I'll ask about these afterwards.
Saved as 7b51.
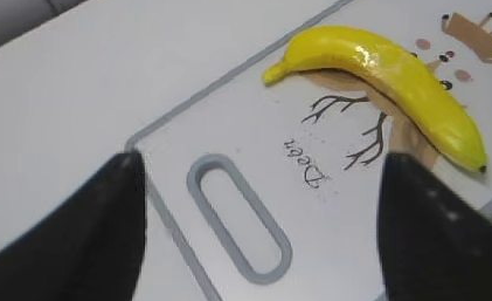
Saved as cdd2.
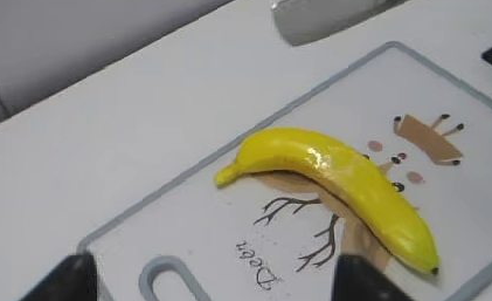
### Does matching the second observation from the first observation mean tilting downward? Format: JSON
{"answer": "no"}

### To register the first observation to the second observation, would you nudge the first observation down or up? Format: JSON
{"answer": "down"}

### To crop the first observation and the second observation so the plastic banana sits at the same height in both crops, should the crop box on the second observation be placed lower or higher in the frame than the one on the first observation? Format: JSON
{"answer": "lower"}

